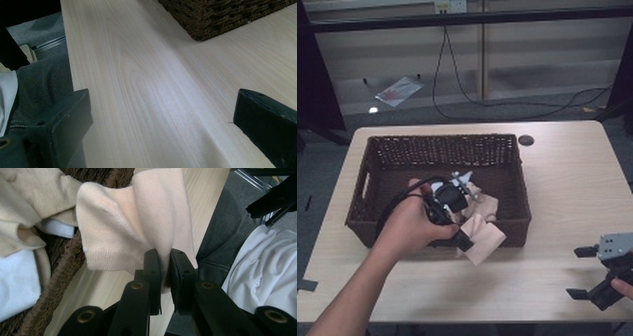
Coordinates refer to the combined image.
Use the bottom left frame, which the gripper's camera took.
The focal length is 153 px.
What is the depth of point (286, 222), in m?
1.181
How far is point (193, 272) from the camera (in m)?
0.077
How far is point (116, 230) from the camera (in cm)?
11.1
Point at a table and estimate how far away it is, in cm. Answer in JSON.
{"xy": [101, 286], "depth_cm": 21.8}
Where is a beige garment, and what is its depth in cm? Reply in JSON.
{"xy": [31, 206], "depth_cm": 18.3}
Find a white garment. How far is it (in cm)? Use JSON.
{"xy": [15, 283], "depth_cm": 16.9}
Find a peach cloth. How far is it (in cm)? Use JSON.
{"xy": [140, 220], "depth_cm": 11.1}
